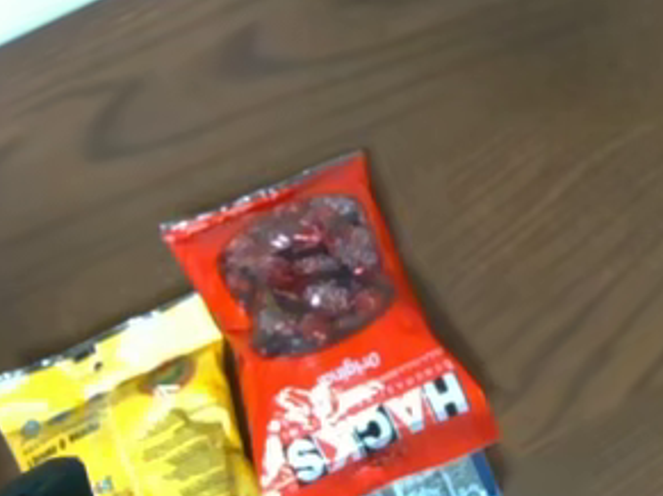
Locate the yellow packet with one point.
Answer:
[156,465]

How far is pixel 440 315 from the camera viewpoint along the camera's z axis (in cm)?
37.8

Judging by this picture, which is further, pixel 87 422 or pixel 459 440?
pixel 87 422

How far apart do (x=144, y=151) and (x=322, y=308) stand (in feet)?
0.50

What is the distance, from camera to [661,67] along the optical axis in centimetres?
38.8

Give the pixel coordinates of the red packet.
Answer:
[317, 351]

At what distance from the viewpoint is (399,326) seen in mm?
350

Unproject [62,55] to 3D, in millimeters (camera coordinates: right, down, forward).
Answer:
(-157, -115, 467)

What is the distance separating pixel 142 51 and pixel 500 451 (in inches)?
12.11

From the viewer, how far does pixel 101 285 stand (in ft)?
1.38

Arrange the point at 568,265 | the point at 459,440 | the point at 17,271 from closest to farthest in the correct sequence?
the point at 459,440 < the point at 568,265 < the point at 17,271

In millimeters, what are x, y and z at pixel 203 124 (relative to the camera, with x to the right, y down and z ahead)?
(-70, -71, 435)

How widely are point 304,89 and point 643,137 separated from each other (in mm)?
192

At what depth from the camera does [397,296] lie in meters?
0.36

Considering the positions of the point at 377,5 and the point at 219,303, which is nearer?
the point at 219,303

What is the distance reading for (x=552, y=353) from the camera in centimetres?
36.0

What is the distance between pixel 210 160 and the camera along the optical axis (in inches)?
16.85

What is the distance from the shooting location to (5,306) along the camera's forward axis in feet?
1.41

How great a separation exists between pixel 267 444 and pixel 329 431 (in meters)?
0.03
